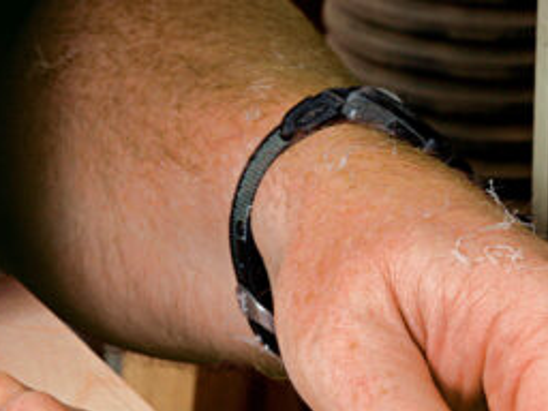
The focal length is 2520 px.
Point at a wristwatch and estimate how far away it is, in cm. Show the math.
Pixel: (281, 142)
Endpoints: (236, 298), (379, 88)
Span in pixels = sqrt((379 - 236)^2 + (298 - 88)^2) = 254 px
Physical span: about 7.3 cm
Depth = focal length * physical span / span in pixels = 2520 * 7.3 / 254 = 72.4 cm
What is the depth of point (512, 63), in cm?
94.7
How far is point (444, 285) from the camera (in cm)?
61.6
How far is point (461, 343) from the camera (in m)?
0.613
